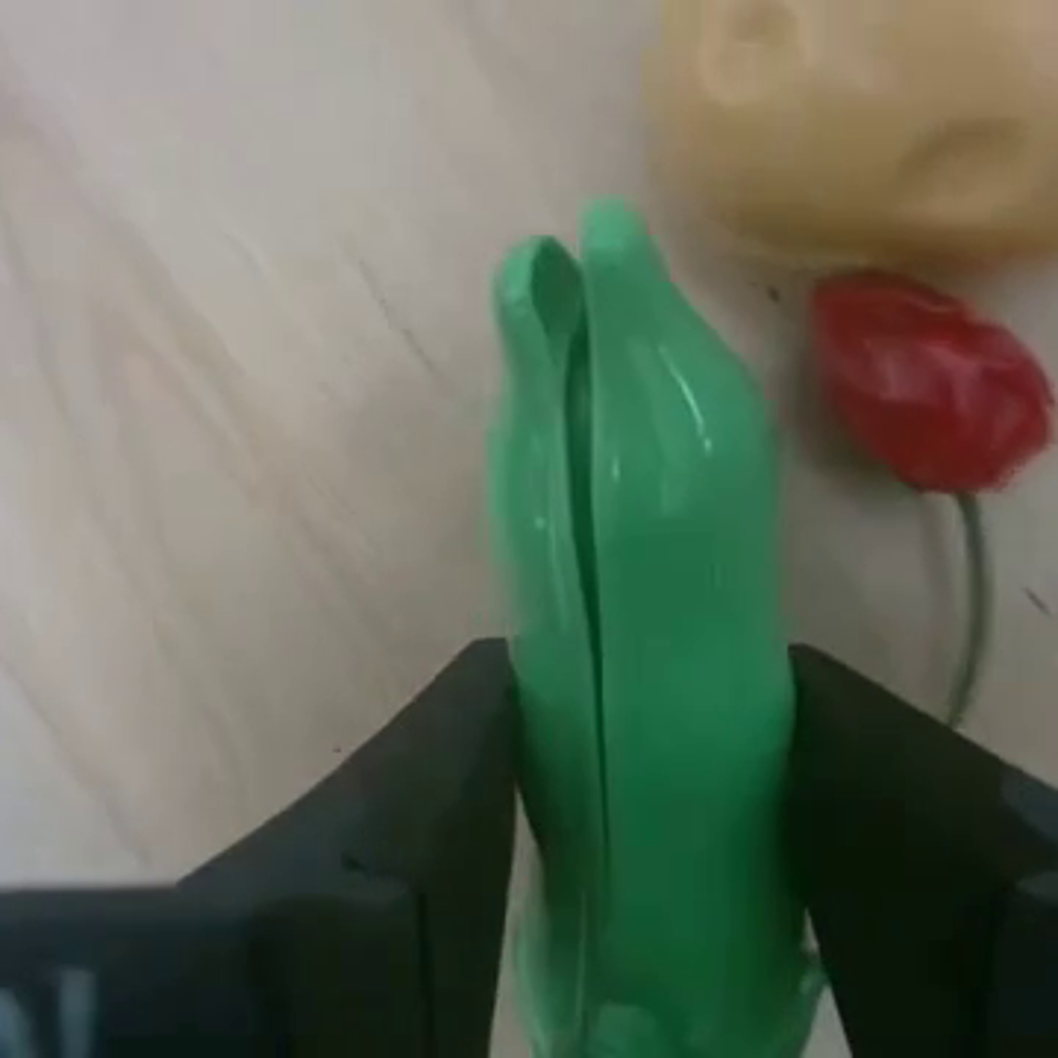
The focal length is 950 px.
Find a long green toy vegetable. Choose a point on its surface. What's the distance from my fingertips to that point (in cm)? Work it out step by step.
Where the fingertips would meet: pixel (663, 683), depth ≈ 10.9 cm
Long green toy vegetable: pixel (636, 468), depth ≈ 8.6 cm
Ahead = object depth − fingertip depth = 8.6 − 10.9 = -2.3 cm
Right of the fingertips ≈ -0.5 cm
Down from the fingertips ≈ -2.3 cm
Total distance = √(ahead² + right² + down²) = √((-2.3)² + (-0.5)² + (-2.3)²) = 3.3 cm
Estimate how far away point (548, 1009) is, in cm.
9.4
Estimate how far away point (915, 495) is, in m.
0.110
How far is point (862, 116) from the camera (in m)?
0.080
